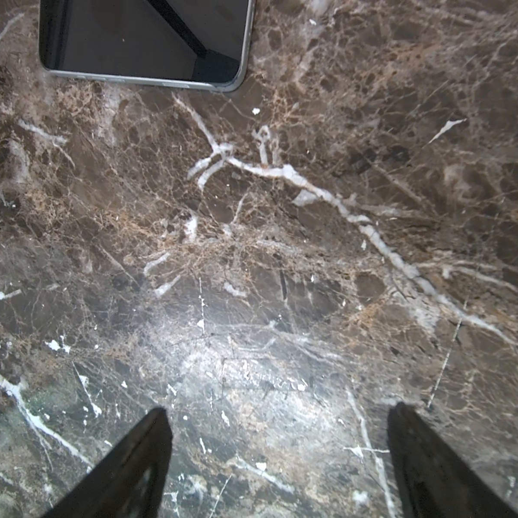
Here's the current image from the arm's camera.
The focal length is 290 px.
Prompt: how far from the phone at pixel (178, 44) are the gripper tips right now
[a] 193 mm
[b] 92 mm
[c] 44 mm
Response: a

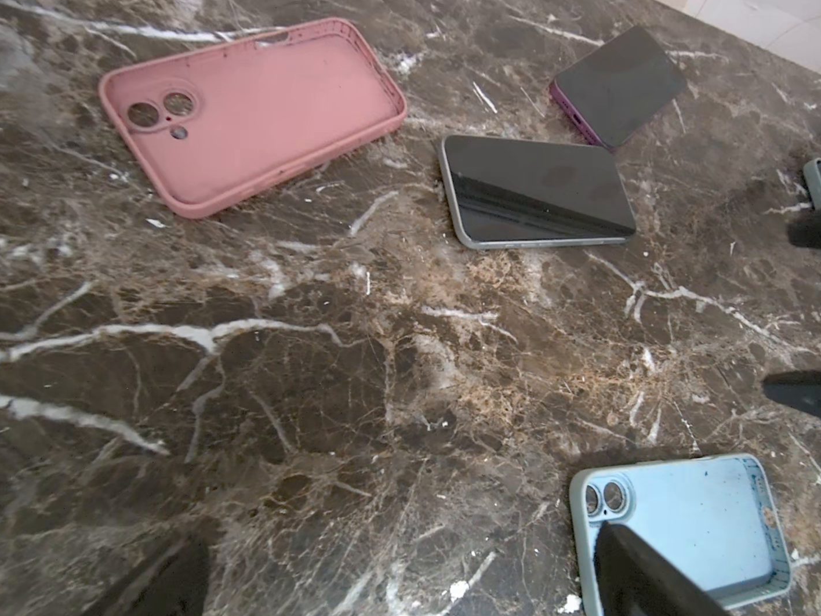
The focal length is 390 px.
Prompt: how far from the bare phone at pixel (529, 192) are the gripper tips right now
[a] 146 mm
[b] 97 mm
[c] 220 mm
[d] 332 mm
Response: c

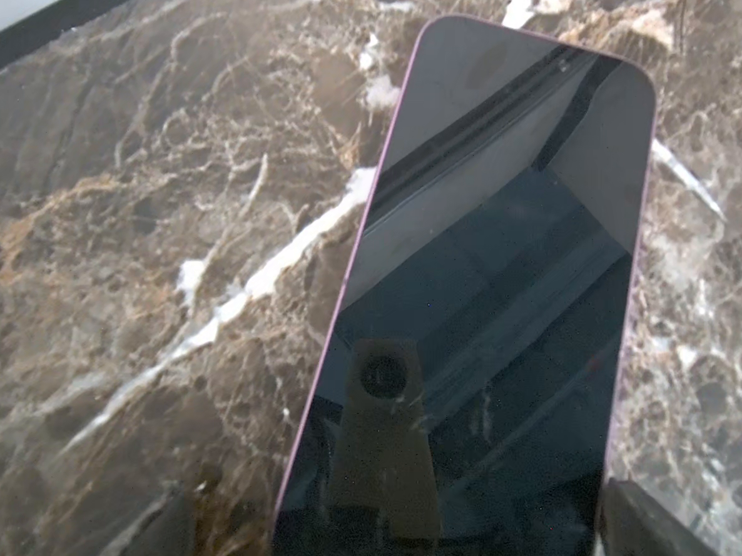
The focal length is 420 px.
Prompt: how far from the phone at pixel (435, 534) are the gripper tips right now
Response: 12 mm.

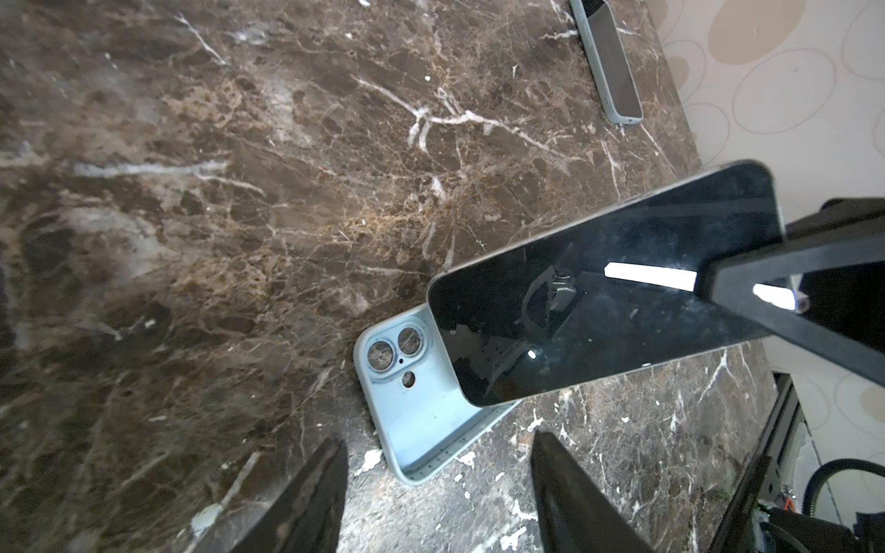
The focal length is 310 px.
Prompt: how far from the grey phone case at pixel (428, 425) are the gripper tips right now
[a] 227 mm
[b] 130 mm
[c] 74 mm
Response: c

